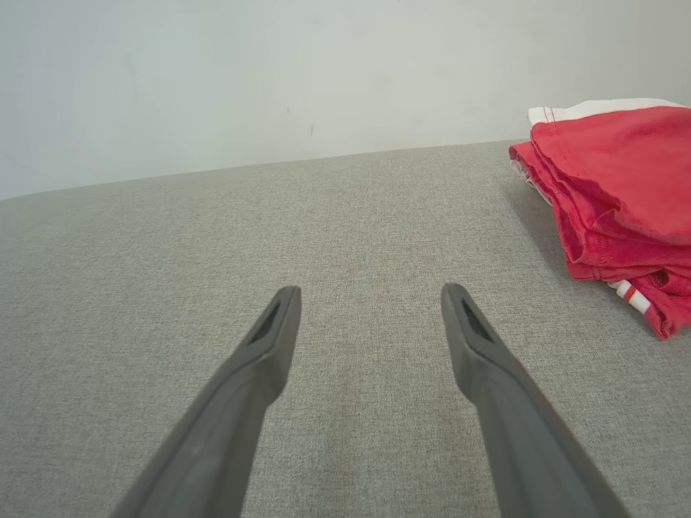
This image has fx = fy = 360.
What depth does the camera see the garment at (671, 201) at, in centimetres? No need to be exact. Around 18 cm.
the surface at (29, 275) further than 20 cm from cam Yes.
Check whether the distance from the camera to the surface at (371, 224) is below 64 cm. Yes.
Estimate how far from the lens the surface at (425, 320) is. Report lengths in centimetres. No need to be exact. Around 20 cm.
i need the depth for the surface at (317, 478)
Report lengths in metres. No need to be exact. Around 0.15 m.
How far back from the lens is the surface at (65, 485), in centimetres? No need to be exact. Around 17 cm.
